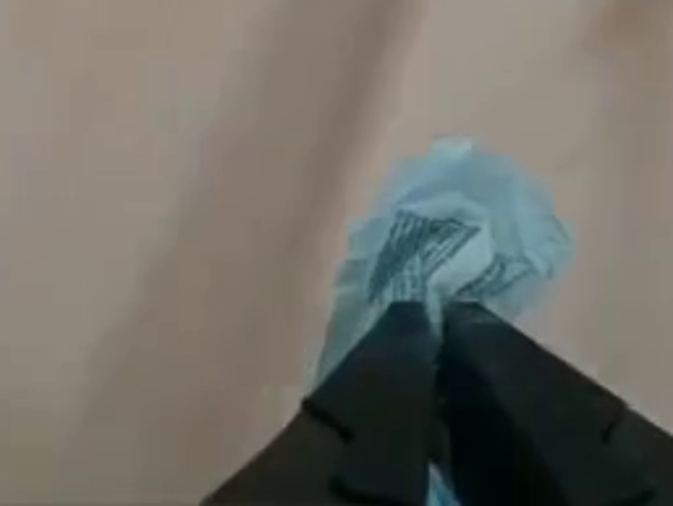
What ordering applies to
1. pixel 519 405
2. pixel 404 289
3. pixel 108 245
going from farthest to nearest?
pixel 108 245, pixel 404 289, pixel 519 405

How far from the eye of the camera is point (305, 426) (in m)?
0.073

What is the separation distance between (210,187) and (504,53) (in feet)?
0.201

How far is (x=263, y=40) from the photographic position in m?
0.154

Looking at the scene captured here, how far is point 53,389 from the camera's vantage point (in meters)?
0.129

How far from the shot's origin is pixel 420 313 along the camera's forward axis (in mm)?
102

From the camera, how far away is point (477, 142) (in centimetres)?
15.1

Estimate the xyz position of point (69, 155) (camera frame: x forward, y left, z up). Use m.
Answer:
(0.142, 0.045, 0.016)

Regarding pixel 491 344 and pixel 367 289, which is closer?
pixel 491 344

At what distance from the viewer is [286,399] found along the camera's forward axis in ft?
0.433

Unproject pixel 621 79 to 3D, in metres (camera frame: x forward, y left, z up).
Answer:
(0.159, -0.055, 0.033)

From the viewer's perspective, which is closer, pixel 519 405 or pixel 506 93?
pixel 519 405

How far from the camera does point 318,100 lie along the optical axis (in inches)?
5.94

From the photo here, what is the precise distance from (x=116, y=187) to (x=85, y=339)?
2.6cm

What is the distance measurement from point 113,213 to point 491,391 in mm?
80

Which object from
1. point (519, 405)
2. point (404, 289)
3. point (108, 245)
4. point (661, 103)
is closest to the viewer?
point (519, 405)

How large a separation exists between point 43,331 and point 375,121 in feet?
0.215

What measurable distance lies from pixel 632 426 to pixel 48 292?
0.094 metres

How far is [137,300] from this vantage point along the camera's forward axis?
0.135m

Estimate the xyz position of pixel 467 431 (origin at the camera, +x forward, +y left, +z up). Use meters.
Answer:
(0.092, -0.014, -0.019)

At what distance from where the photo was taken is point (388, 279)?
0.118 meters

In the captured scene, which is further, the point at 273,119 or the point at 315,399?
the point at 273,119

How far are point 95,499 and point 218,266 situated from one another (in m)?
0.039
